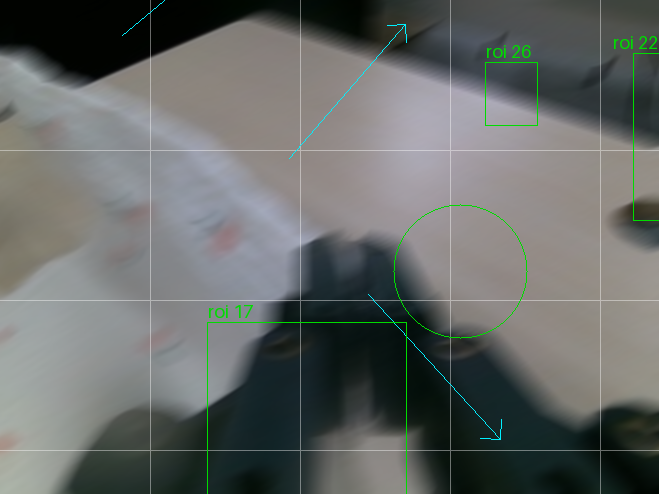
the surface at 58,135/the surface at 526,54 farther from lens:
The surface at 526,54
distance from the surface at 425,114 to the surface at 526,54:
166.2 cm
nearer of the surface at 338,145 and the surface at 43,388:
The surface at 43,388
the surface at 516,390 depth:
6.0 cm
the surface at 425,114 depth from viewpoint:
40.4 cm
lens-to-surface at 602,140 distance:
35.7 cm
